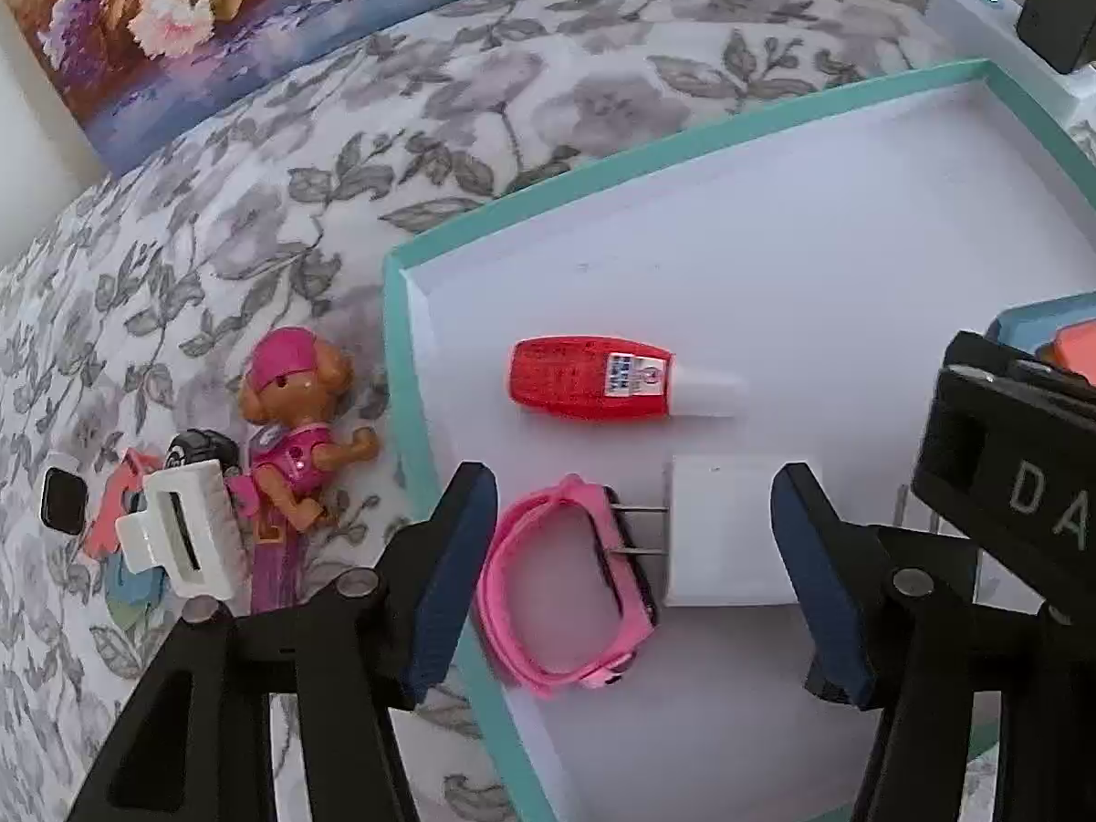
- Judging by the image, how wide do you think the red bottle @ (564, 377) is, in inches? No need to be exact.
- 1 inch
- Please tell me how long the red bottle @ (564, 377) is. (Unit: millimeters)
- 73 millimeters
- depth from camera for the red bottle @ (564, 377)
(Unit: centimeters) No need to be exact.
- 17 centimeters
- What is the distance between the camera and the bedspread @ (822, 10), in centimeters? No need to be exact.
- 28 centimeters
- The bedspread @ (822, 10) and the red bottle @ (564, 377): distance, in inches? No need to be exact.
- 11 inches
